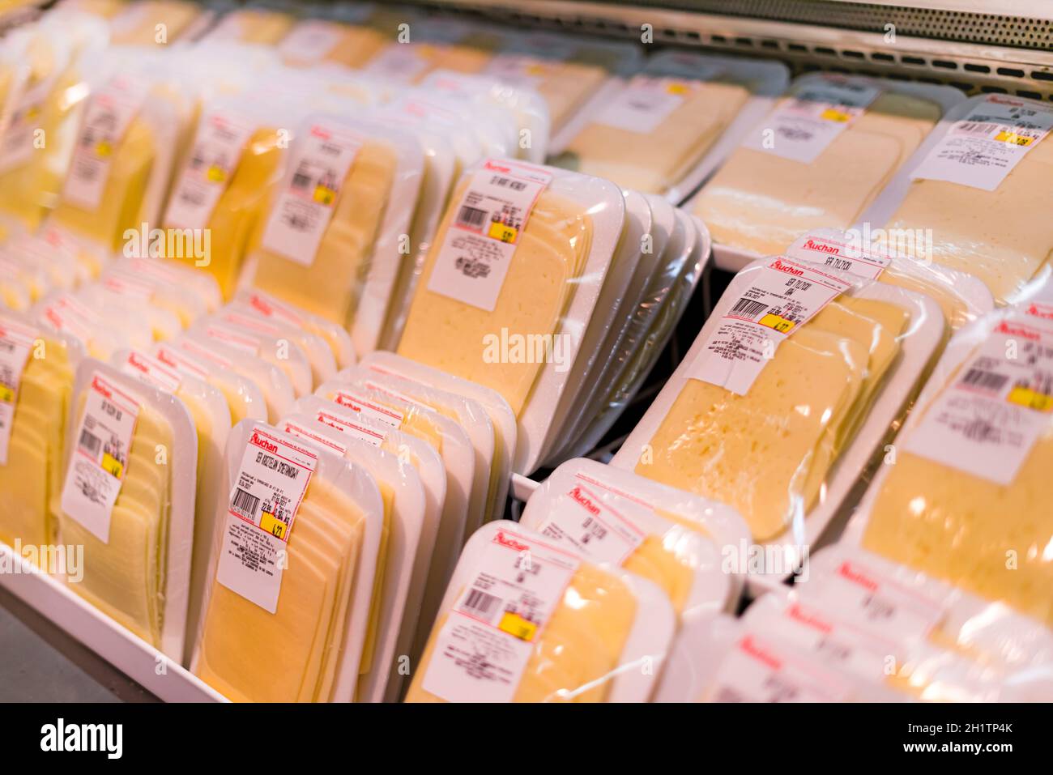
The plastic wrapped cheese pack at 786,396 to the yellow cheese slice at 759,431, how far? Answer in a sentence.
It comes to 2.7cm.

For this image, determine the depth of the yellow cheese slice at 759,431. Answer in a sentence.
That's 91.3cm.

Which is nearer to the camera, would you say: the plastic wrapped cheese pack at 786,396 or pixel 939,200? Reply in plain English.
The plastic wrapped cheese pack at 786,396, by the look of it.

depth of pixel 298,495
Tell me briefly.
About 92.0cm.

